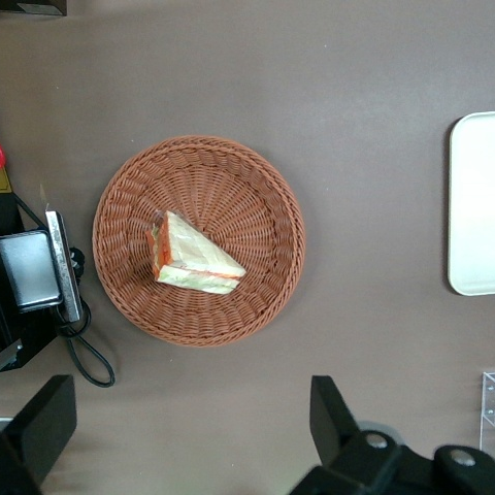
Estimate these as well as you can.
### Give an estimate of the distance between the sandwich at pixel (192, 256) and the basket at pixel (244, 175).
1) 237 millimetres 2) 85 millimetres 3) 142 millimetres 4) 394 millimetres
3)

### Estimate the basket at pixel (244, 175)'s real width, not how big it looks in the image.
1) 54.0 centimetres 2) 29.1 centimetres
2)

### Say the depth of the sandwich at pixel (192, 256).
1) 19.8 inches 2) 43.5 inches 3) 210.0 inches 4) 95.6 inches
1)

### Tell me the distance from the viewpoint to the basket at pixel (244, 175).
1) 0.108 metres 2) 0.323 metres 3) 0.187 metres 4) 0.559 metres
4)

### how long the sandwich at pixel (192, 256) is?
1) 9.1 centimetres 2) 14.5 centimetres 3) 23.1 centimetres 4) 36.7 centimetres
2)

